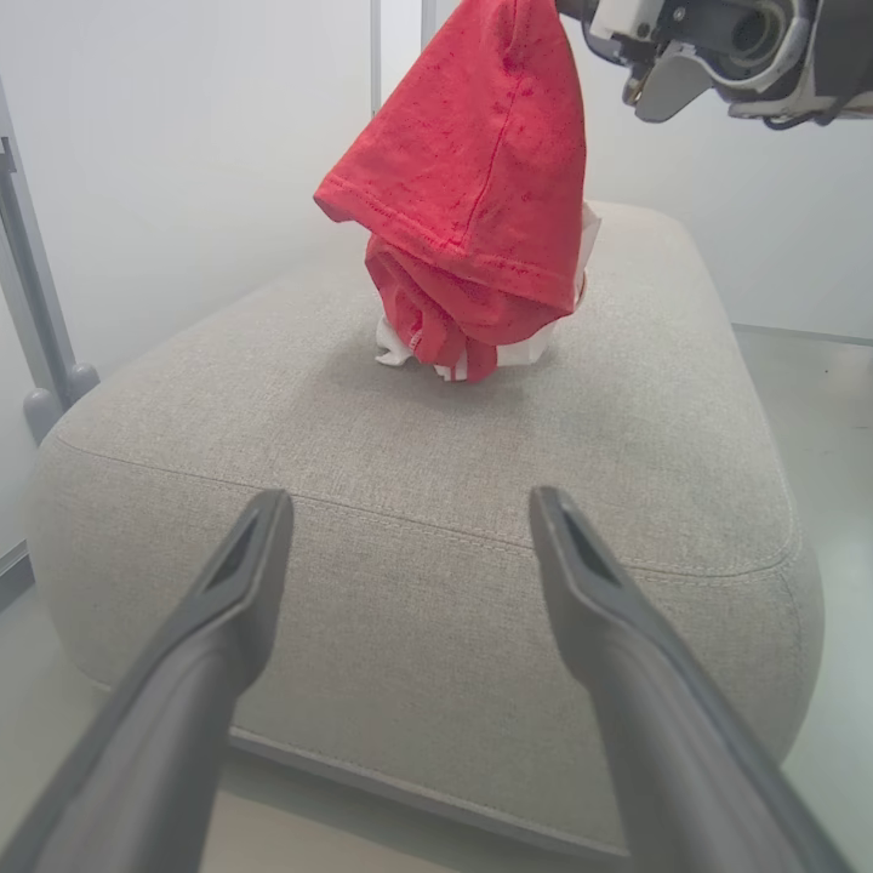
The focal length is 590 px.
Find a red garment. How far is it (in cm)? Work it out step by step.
Position in the image: (455, 180)
Edge pixels: (389, 321), (576, 78)
Size in the image = √((576 − 389)² + (321 − 78)²) = 307 px
Actual size ≈ 16.9 cm
Depth = focal length × actual size ÷ size in the image = 590 × 16.9 ÷ 307 = 32.5 cm
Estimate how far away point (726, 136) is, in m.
1.195
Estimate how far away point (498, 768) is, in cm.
38.2
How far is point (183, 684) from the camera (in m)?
0.070
